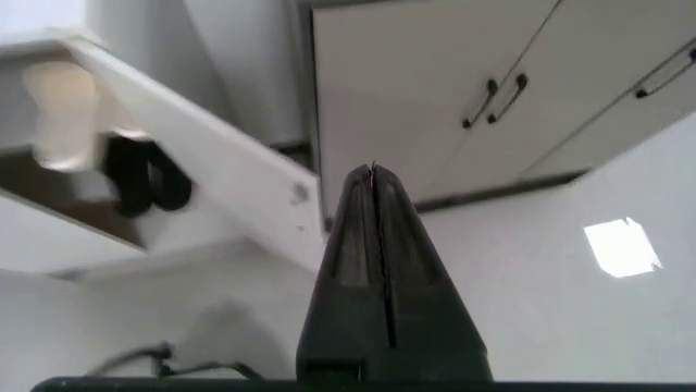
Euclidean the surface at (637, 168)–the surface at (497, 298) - 79.0 centimetres
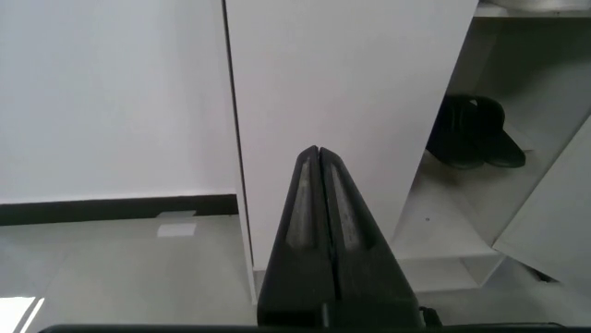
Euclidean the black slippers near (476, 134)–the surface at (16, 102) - 96.6 centimetres
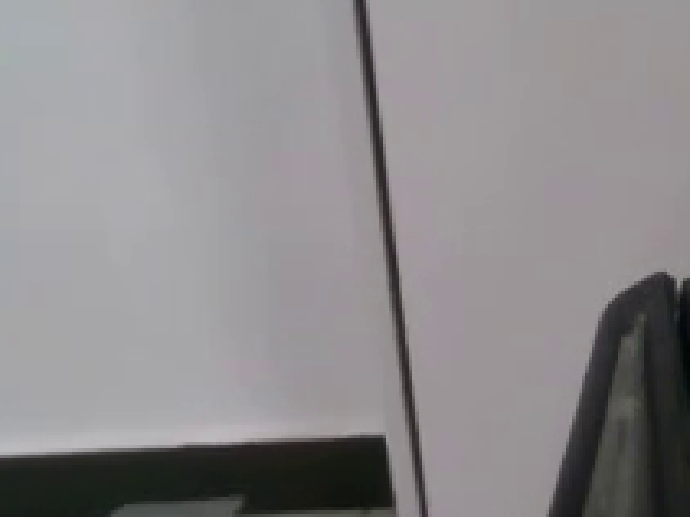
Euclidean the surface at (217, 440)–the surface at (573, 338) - 56.9 centimetres
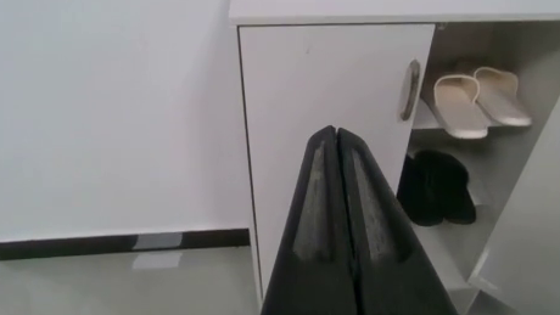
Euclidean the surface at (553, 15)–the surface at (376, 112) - 28.1 centimetres
